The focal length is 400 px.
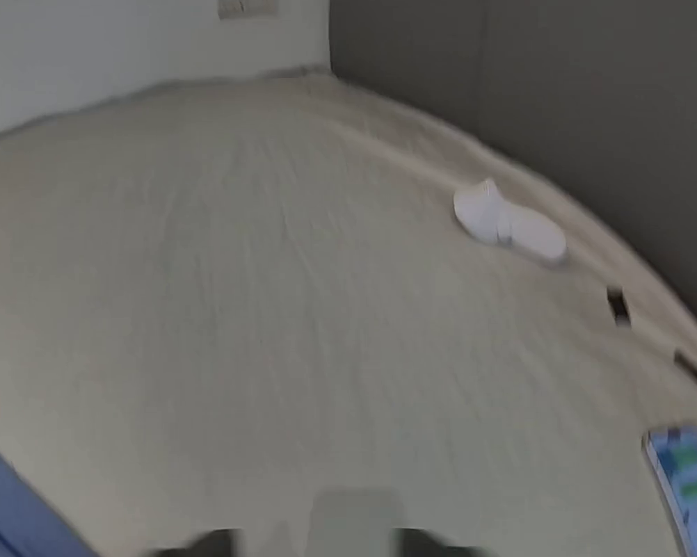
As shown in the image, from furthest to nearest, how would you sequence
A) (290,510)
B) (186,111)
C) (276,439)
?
(186,111) → (276,439) → (290,510)

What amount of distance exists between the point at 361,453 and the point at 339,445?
1.4cm

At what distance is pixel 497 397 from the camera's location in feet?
0.804

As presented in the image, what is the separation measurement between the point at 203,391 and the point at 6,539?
165mm

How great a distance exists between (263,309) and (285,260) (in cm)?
6.4

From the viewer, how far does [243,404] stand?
0.229 metres

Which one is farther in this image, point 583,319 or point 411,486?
point 583,319

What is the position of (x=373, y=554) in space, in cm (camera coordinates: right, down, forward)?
(1.4, 13.5, 16.2)

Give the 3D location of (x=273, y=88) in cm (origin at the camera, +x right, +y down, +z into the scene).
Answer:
(-17.6, -47.7, 91.1)

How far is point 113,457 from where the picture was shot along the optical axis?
0.191 metres

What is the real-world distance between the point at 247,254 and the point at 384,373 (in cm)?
17.3

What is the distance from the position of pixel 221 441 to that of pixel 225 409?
0.023 m

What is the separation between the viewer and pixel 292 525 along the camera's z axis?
17.2 cm

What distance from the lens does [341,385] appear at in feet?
0.807

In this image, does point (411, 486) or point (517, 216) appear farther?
point (517, 216)

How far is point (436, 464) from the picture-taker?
0.205 metres

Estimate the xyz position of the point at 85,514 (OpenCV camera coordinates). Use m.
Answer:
(-0.149, 0.125, 0.160)

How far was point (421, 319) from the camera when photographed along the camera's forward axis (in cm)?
29.8

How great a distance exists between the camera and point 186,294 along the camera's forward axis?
12.09 inches

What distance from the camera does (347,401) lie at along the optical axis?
0.775 feet

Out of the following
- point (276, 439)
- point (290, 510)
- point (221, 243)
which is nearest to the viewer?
point (290, 510)

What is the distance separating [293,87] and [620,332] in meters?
0.882

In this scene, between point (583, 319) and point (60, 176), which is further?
point (60, 176)
